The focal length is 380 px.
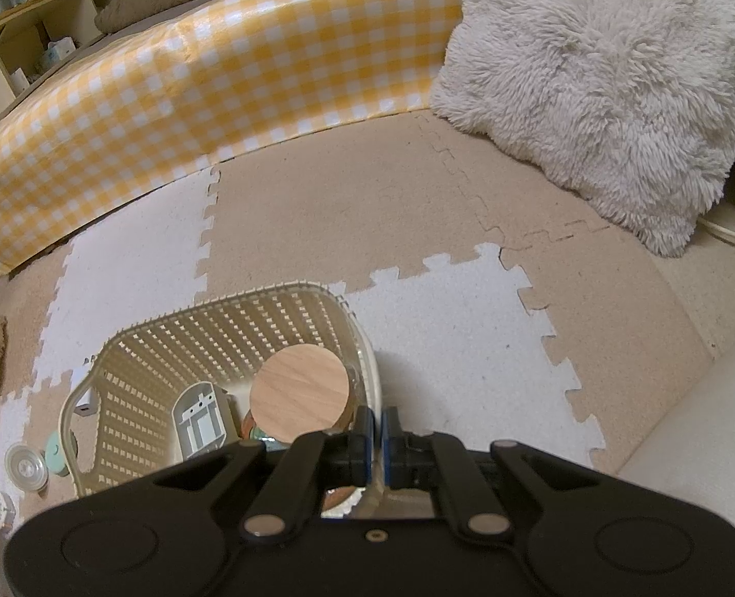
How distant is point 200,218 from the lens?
435mm

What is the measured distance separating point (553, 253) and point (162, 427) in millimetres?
365

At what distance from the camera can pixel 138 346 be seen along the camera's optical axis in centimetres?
23.3

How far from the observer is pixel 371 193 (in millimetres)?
397

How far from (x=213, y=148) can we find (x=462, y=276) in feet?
1.303

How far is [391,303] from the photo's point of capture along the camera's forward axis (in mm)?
312

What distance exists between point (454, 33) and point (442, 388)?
0.415m

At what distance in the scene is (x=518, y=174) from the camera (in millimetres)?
380

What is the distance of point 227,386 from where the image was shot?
11.17 inches

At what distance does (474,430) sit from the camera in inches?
9.49

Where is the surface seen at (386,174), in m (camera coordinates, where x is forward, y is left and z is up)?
(0.412, -0.020, 0.140)

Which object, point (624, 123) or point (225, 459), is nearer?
point (225, 459)

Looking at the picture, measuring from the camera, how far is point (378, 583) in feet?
0.128

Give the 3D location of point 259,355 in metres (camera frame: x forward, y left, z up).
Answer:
(0.265, 0.078, -0.040)

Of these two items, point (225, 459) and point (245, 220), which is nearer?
point (225, 459)

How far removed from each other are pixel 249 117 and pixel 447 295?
1.193ft

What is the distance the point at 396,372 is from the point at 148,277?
313 mm

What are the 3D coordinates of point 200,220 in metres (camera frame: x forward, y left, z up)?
(0.432, 0.205, 0.097)

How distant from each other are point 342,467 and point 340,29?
46.1 cm

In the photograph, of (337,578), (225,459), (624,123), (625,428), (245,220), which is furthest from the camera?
(245,220)

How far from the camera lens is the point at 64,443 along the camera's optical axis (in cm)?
16.8

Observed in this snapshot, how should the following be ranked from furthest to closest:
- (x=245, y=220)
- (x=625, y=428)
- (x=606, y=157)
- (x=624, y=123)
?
(x=245, y=220) > (x=606, y=157) > (x=624, y=123) > (x=625, y=428)
